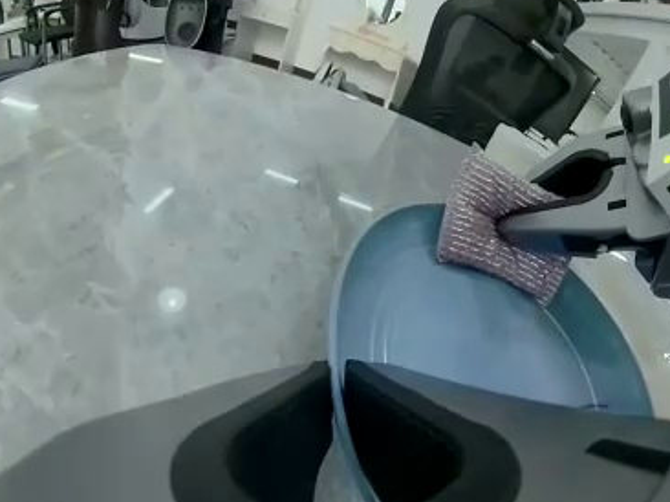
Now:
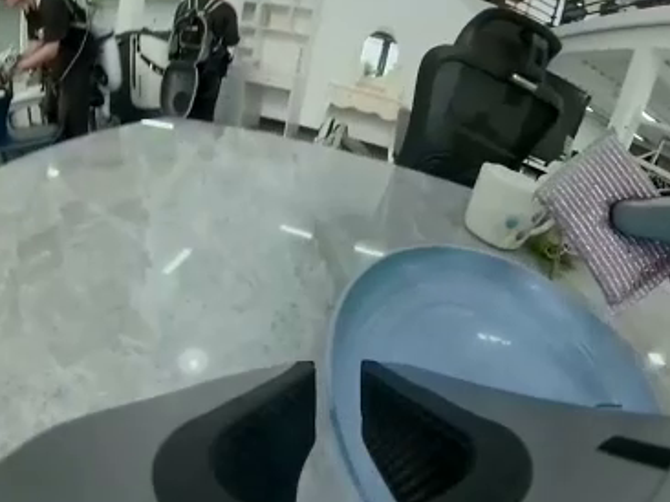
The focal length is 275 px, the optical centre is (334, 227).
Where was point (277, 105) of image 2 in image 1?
[272, 43]
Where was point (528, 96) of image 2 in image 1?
[540, 65]
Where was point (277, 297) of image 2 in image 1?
[275, 243]
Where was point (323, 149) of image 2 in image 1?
[324, 89]
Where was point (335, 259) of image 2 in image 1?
[340, 205]
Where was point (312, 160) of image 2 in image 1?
[313, 99]
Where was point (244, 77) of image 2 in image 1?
[240, 12]
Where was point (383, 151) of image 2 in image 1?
[380, 102]
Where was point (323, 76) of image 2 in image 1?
[323, 17]
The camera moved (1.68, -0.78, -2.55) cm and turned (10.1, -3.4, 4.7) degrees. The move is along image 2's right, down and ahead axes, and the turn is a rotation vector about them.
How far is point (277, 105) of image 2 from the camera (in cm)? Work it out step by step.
Match in image 1: (272, 43)
Lens distortion: too large to triangulate
Estimated depth ≈ 339.6 cm
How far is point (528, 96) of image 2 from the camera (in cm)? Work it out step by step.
Match in image 1: (540, 65)
Lens distortion: too large to triangulate
Estimated depth ≈ 63.6 cm
